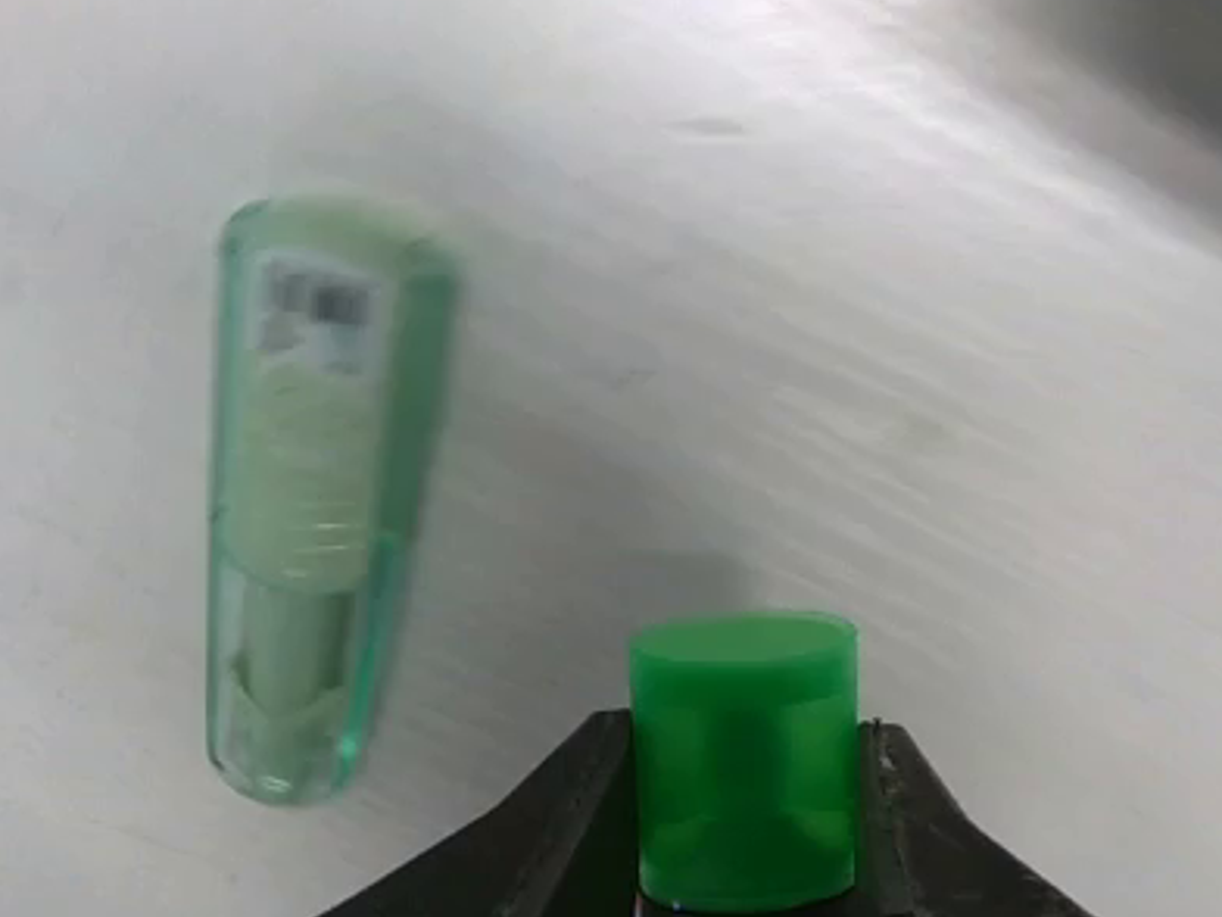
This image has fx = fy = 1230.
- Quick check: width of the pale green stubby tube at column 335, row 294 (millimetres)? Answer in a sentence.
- Width-wise, the pale green stubby tube at column 335, row 294 comes in at 26 mm.
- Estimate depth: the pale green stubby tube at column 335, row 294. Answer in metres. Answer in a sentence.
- Measured from the camera, the pale green stubby tube at column 335, row 294 is 0.147 m away.
